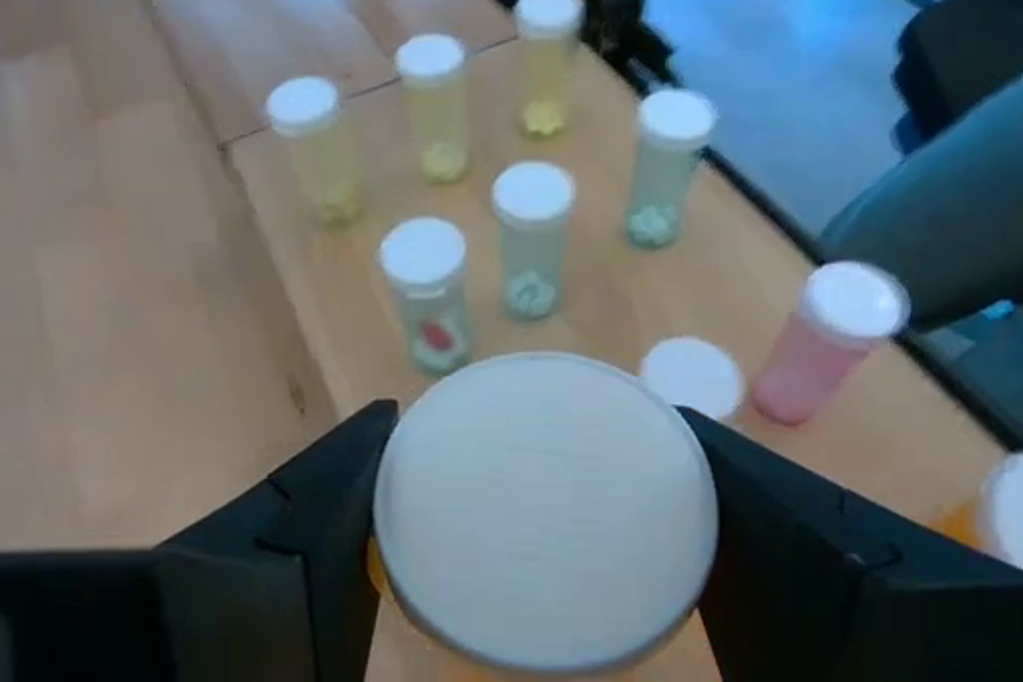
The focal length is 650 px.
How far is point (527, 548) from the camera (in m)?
0.08
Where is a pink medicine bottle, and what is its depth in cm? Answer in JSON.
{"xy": [847, 318], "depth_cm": 17.9}
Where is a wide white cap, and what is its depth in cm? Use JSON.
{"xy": [535, 190], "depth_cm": 21.4}
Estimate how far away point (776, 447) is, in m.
0.23
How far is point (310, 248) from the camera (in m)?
0.29
